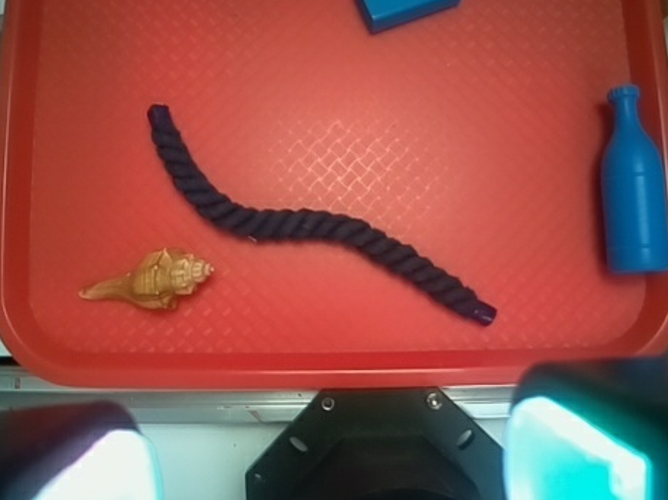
The distance between the lens and the spot at 643,267 is 10.8 inches.
The z-distance from the camera to the spot at 115,25 is 12.1 inches.
Along the camera's viewing axis, the spot at 31,239 is 11.6 inches out.
In this image, the depth of the spot at 505,314 is roughly 11.6 inches.
The 3D distance between the spot at 505,314 and the spot at 63,260 comes to 10.9 inches.
